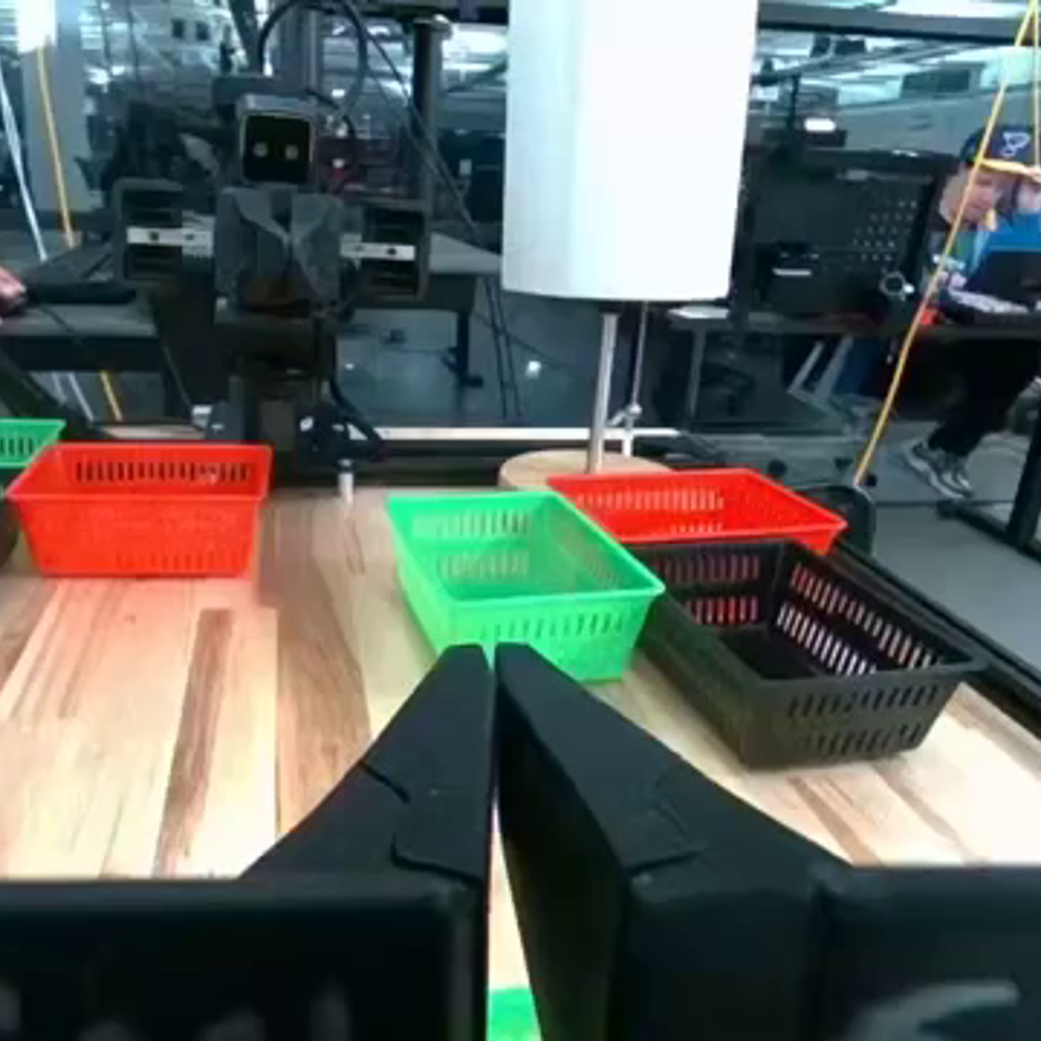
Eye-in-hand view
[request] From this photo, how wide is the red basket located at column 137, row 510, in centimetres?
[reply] roughly 14.1 centimetres
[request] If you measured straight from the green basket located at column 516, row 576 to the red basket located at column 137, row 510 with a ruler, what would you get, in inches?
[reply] The distance is about 9.1 inches.
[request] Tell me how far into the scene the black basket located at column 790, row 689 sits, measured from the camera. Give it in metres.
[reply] The depth is 0.395 metres.
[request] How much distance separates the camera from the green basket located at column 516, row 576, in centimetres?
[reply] Depth: 55.9 centimetres.
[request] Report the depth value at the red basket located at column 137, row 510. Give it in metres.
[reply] 0.558 metres, roughly.
